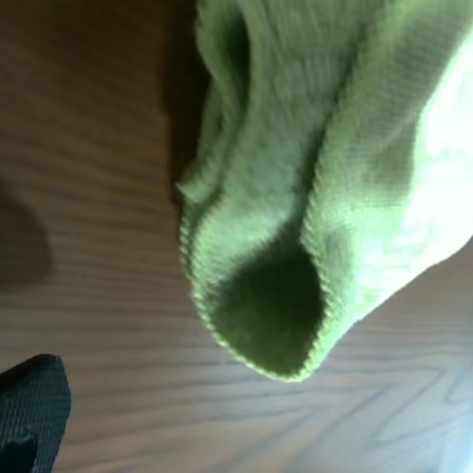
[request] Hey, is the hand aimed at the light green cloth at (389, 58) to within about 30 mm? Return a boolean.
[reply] false
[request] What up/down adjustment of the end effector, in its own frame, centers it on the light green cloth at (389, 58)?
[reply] up: 60 mm
